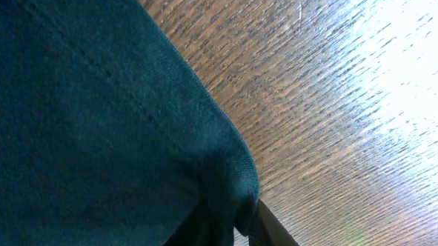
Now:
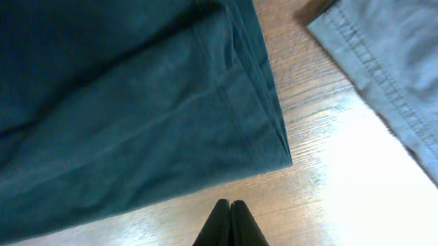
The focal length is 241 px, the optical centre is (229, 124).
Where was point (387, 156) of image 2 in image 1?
out of view
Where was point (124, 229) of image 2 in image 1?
out of view
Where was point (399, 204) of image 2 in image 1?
out of view
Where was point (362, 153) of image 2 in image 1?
out of view
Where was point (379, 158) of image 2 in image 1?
out of view
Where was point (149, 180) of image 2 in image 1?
out of view
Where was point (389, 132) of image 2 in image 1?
out of view
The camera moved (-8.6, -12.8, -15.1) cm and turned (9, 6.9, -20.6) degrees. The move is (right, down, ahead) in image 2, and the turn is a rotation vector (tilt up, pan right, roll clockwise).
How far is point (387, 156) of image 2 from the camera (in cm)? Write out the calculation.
In image 1: out of view, so can't triangulate
Depth ≈ 18.5 cm
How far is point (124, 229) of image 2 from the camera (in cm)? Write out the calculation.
In image 1: out of view, so can't triangulate
Depth ≈ 22.3 cm
